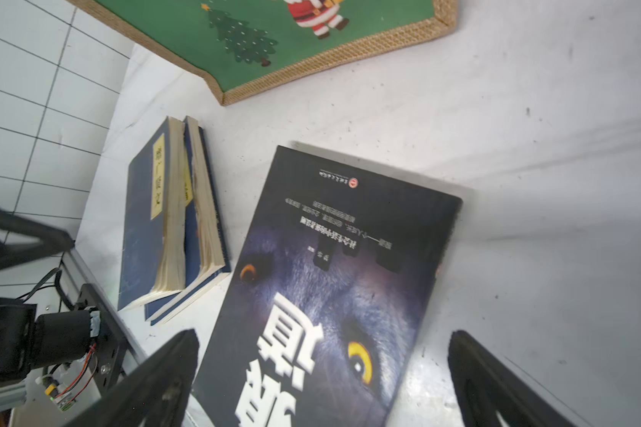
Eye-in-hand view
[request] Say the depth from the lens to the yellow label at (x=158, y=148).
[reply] 30.3 cm
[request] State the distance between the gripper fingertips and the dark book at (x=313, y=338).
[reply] 8.2 cm
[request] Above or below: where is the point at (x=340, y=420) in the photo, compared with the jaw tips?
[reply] below
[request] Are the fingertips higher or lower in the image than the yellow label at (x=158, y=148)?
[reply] lower
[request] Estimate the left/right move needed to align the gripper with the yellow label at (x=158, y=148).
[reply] left 19.6 cm
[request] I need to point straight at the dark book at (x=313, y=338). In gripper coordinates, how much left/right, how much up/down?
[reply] left 0.7 cm; down 6.5 cm
